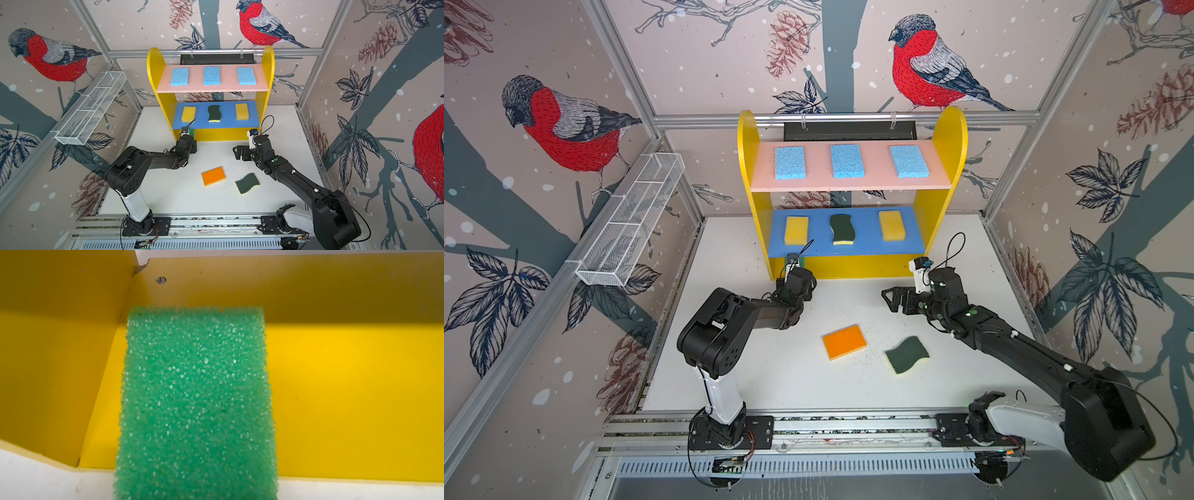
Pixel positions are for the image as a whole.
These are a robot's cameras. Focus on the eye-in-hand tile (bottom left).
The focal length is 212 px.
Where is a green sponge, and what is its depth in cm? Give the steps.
Location: (197, 419)
Edges: (118, 446), (276, 446)
Span in the image = 276 - 118 = 158 px
Real span ≈ 6.5 cm
Depth = focal length * real span / span in the image = 212 * 6.5 / 158 = 8.7 cm
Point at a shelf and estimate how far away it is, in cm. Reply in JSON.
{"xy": [385, 403], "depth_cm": 13.7}
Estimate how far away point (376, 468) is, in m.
0.121
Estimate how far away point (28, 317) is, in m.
0.092
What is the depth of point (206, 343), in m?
0.099
